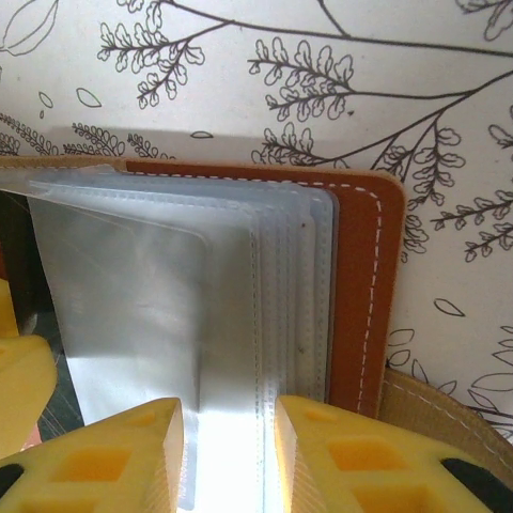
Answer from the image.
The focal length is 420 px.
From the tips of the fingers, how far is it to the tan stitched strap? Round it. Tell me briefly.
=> Distance from the claw tips to the tan stitched strap is estimated at 4cm.
